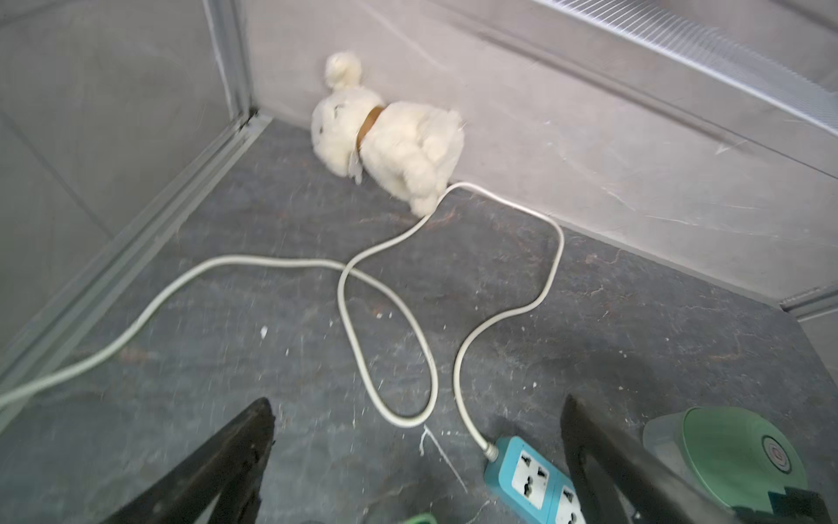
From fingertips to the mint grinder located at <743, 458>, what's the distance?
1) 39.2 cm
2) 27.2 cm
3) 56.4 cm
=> 1) 39.2 cm
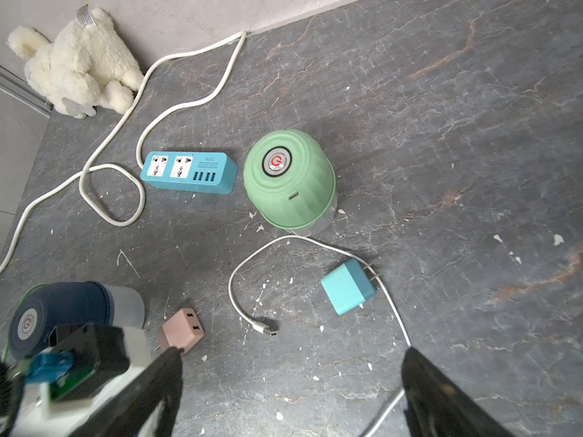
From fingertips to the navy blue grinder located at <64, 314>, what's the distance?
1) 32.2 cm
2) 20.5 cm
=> 1) 32.2 cm
